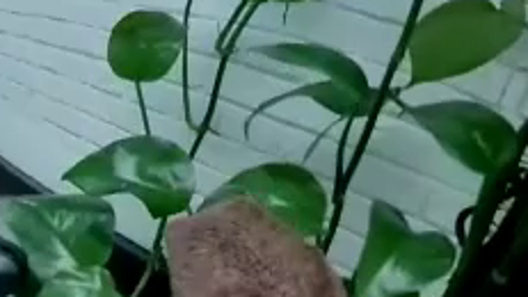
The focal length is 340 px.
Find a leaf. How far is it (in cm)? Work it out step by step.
Location: (149, 167)
Endpoints: (89, 153), (192, 190)
Size in pixels = √((192 - 89)² + (190 - 153)²) = 109 px
Actual size ≈ 6.3 cm
Depth = focal length × actual size / size in pixels = 340 × 6.3 / 109 = 19.7 cm
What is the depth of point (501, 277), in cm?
14.3
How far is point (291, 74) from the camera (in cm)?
53.5
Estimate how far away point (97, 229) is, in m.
0.21
